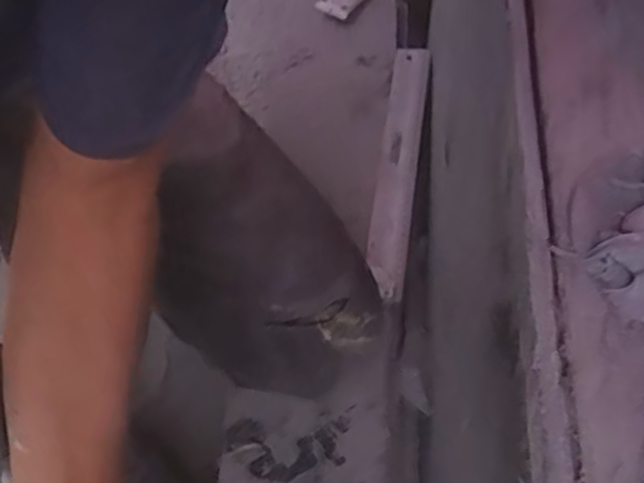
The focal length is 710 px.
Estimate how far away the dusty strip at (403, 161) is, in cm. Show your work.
Opposite edges: (411, 49), (382, 298)
Actual size ≈ 26.6 cm
Size in the image = √((411 - 382)² + (298 - 49)²) = 251 px
Distance = focal length · actual size / size in the image = 710 · 26.6 / 251 = 75.2 cm
